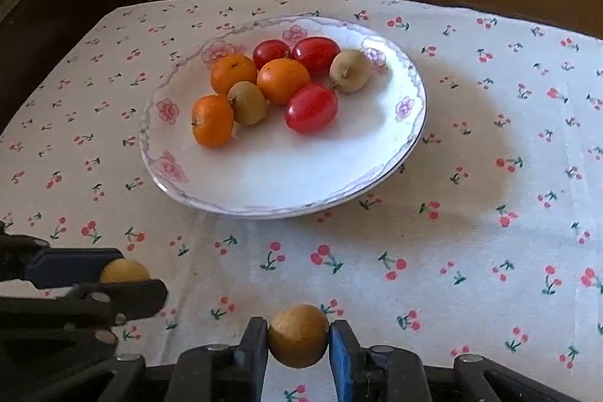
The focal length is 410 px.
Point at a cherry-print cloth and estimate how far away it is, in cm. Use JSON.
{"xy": [528, 237], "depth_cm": 21.2}
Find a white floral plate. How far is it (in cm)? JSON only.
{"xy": [271, 172], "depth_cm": 25.1}
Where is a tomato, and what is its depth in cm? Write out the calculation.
Location: (311, 108)
Edge pixels: (291, 99), (332, 120)
Size in the image = √((332 - 291)² + (120 - 99)²) = 46 px
Actual size ≈ 2.9 cm
Distance from the camera = focal length · actual size / size in the image = 410 · 2.9 / 46 = 25.8 cm
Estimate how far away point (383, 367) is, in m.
0.099
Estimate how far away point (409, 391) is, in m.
0.077
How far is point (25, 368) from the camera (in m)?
0.089
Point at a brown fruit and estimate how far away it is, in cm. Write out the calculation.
Location: (299, 329)
Edge pixels: (298, 304), (298, 368)
Size in the image = 368 - 304 = 64 px
Actual size ≈ 2.2 cm
Distance from the camera = focal length · actual size / size in the image = 410 · 2.2 / 64 = 14.1 cm
